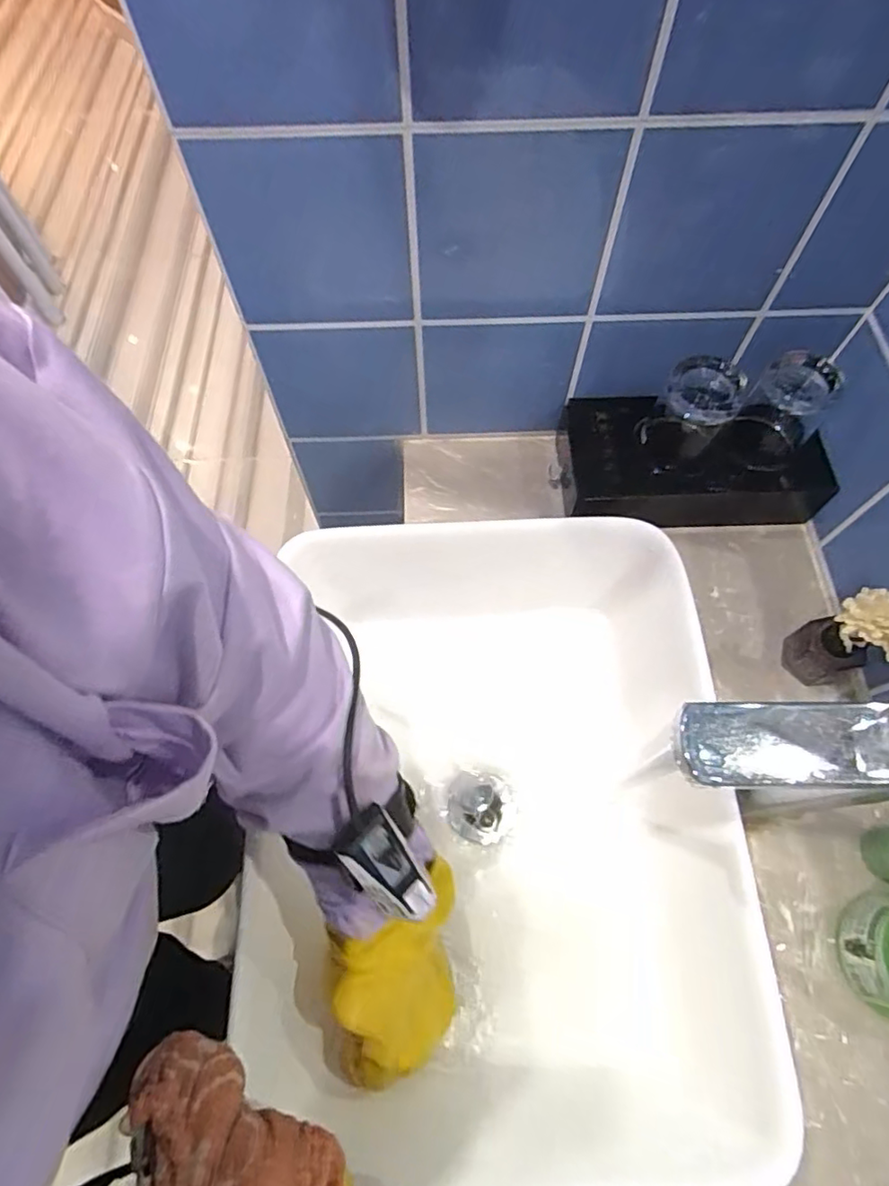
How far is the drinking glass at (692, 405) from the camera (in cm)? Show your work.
Edge pixels: (732, 364), (648, 456)
Actual size ≈ 11.5 cm
Size in pixels = sqrt((732 - 648)^2 + (456 - 364)^2) = 125 px
Focal length ≈ 590 px
Distance = focal length * actual size / size in pixels = 590 * 11.5 / 125 = 54.3 cm
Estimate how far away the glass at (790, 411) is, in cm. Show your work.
Edge pixels: (820, 356), (747, 470)
Actual size ≈ 12.4 cm
Size in pixels = sqrt((820 - 747)^2 + (470 - 356)^2) = 135 px
Distance = focal length * actual size / size in pixels = 590 * 12.4 / 135 = 54.2 cm
